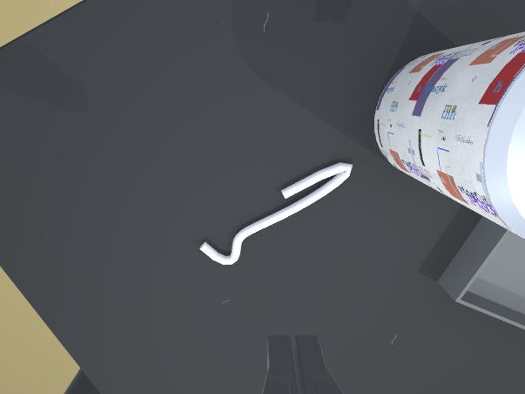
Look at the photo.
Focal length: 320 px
the can depth along approach from the fingertips (centimeters) = 4.0
the can vertical displacement from gripper boresight, wrist camera (centimeters; count up as positive) = 5.8
the can L/R of the gripper = right
the surface at [434, 155] distance (gripper tips) (centimeters) = 9.8
lens-to-surface at [409, 19] distance (centimeters) = 18.4
the surface at [475, 320] lateral side relative to the gripper = right
